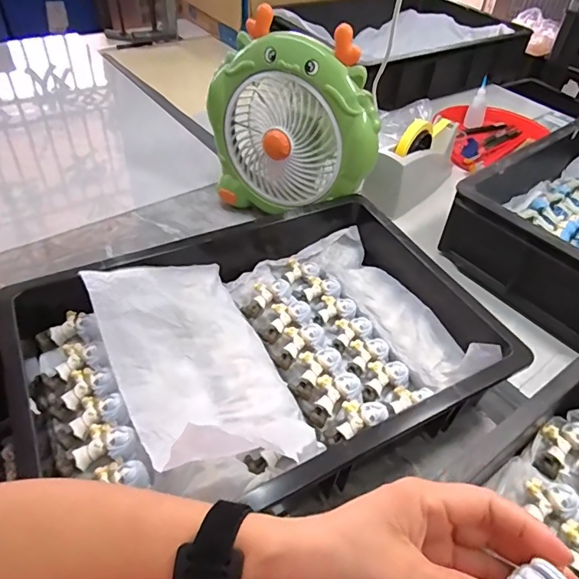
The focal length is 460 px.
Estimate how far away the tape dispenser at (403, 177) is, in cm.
79.0
